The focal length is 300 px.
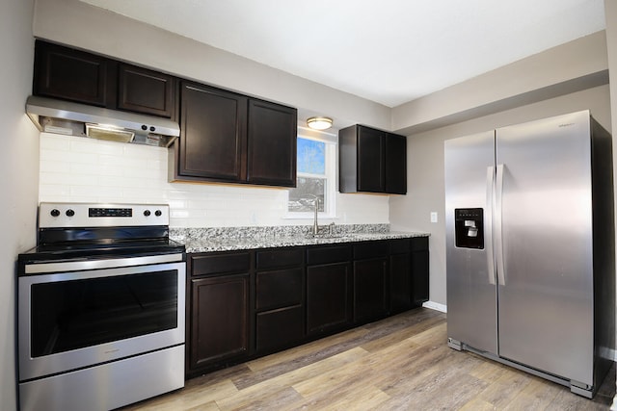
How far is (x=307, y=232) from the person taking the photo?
347cm

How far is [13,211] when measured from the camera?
1.50 metres

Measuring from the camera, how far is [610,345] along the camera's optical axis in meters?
2.39

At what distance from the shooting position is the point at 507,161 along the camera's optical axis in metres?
2.32

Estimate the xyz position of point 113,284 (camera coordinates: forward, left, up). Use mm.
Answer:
(1785, 1168, -473)

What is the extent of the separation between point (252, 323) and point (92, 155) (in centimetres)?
180

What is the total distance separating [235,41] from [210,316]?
220 cm

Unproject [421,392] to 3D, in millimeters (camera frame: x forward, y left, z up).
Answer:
(2021, -768, -1268)

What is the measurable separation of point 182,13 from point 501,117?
320 cm

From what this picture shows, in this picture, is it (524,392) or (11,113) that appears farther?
(524,392)

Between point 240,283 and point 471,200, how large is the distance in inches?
80.3

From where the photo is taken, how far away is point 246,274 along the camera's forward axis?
2359 mm

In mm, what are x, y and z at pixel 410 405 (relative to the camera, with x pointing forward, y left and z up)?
(1875, -639, -1261)

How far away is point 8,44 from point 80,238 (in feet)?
4.10

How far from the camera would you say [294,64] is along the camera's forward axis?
2814 mm

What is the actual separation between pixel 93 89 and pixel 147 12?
666 millimetres

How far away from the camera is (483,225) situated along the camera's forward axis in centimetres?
246

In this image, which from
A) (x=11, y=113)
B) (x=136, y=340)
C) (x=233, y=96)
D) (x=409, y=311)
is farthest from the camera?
(x=409, y=311)

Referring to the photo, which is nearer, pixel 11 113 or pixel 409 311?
pixel 11 113

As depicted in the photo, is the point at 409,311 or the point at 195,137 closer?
the point at 195,137

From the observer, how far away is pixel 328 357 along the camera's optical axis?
2.49 metres

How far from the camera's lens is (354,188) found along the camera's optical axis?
3.65 meters

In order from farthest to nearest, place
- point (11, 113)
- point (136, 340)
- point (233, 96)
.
point (233, 96) > point (136, 340) > point (11, 113)
